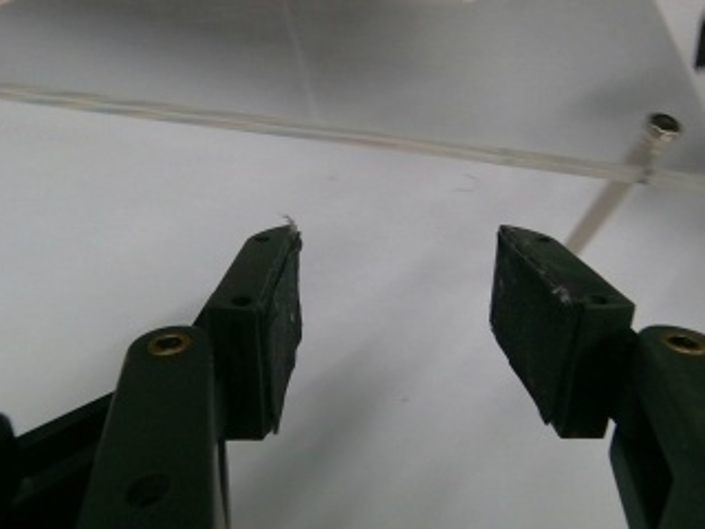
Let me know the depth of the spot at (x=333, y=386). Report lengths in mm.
133

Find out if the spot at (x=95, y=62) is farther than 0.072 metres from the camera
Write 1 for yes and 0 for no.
1

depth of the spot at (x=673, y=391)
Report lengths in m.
0.062

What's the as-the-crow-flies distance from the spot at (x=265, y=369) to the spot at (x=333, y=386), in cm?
5.7

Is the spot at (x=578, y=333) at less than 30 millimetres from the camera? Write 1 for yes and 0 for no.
0

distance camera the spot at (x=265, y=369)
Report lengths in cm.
8.0

